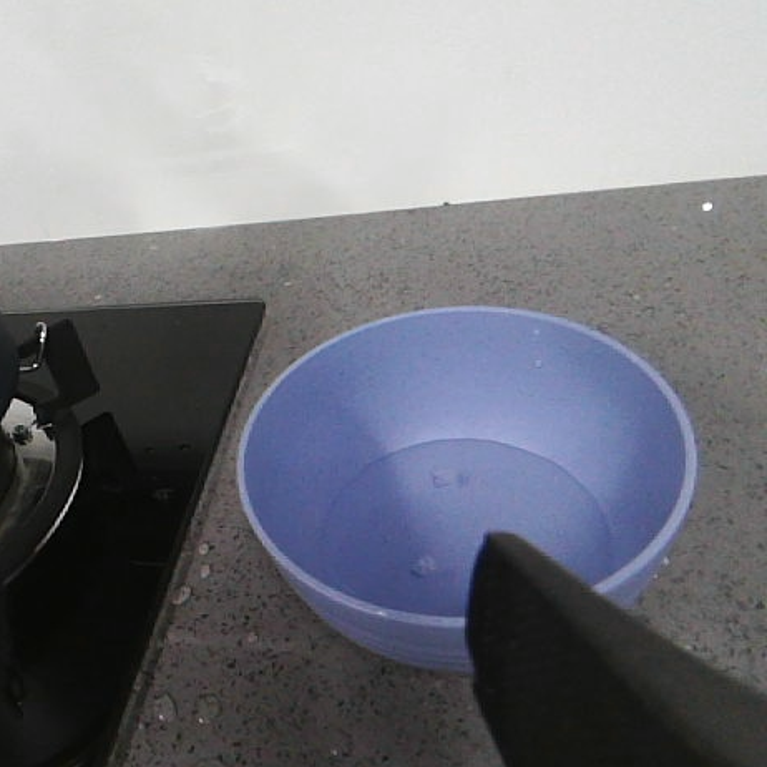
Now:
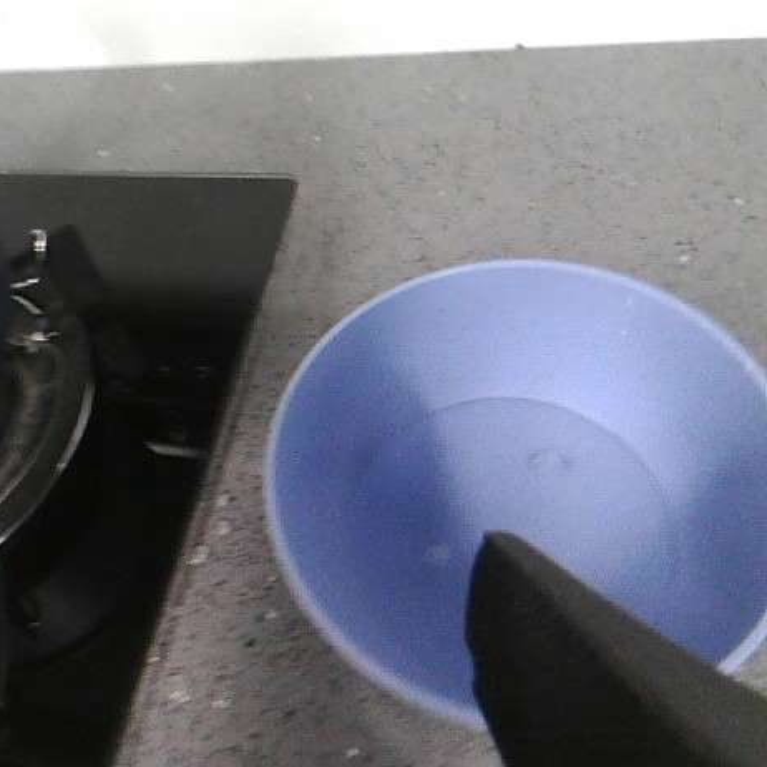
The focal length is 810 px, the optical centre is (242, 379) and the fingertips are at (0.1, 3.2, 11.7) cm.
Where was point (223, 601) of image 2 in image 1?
[204, 632]
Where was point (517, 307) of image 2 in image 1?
[448, 351]
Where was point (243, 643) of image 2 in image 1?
[224, 665]
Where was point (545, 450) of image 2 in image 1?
[490, 479]
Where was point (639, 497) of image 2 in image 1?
[574, 507]
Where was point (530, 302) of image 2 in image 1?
[459, 345]
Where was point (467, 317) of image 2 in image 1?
[407, 363]
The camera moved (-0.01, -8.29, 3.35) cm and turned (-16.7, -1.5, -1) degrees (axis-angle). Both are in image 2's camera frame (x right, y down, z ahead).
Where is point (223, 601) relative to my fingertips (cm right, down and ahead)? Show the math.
Match in image 1: (204, 632)
Lens distortion: small
Corrected for the turn = (204, 632) rotated by (16.7, 1.5, 1) degrees = (224, 388)
Parallax in y = 388 - 601 = -213 px
Pixels from centre = 388 - 379 = 9 px
Depth = (focal length · move down - pixels from centre · move ahead) / parallax = (810 · (-8.29) - 9 · 3.35) / (-213) = (-6714.9 - 30.15) / (-213) = -6745.05 / (-213) = 31.7 cm
Right of the camera = (x - centre x) · depth / focal length = (223 - 242) · 31.7 / 810 = -0.7 cm
Down from the camera = (y - centre y) · depth / focal length = (601 - 379) · 31.7 / 810 = 8.7 cm
Offset = (right, down, depth) - fingertips = (-0.7, 8.7, 31.7) - (0.1, 3.2, 11.7) = (-0.8, 5.5, 20.0) cm
Is that point where the fingertips would close? no
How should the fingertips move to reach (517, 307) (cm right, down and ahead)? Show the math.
Match in image 1: (448, 351)
Lens distortion: small
Corrected for the turn = (448, 351) rotated by (16.7, 1.5, 1) degrees = (485, 108)
Parallax in y = 108 - 307 = -199 px
Pixels from centre = 108 - 379 = -271 px
Depth = (focal length · move down - pixels from centre · move ahead) / parallax = (810 · (-8.29) - (-271) · 3.35) / (-199) = (-6714.9 - (-907.85)) / (-199) = -5807.05 / (-199) = 29.2 cm
Right of the camera = (x - centre x) · depth / focal length = (517 - 242) · 29.2 / 810 = 9.9 cm
Down from the camera = (y - centre y) · depth / focal length = (307 - 379) · 29.2 / 810 = -2.6 cm
Offset = (right, down, depth) - fingertips = (9.9, -2.6, 29.2) - (0.1, 3.2, 11.7) = (9.8, -5.8, 17.5) cm
Is that point where the fingertips would close? no
